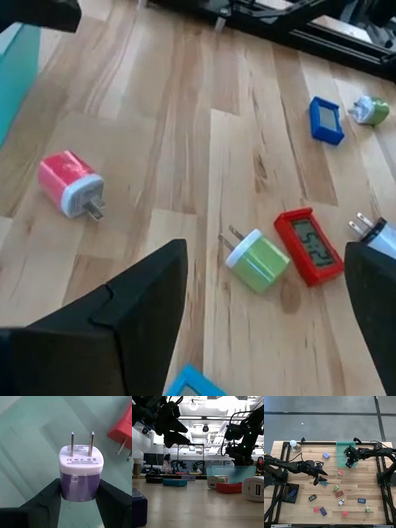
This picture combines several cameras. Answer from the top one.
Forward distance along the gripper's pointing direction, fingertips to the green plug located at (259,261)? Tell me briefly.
4.8 inches from the fingertips.

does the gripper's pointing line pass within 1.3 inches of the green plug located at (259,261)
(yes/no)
no

